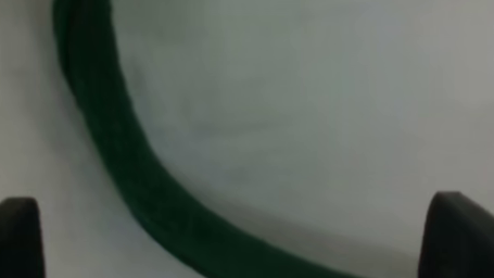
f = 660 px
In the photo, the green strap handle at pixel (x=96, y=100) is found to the left of the gripper.
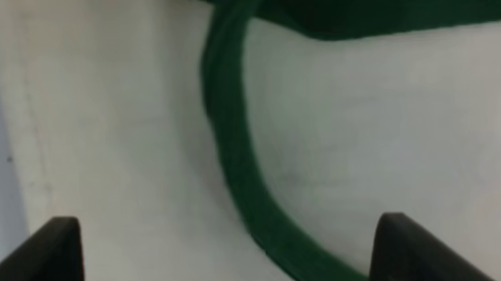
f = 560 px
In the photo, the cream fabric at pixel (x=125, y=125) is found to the left of the gripper.
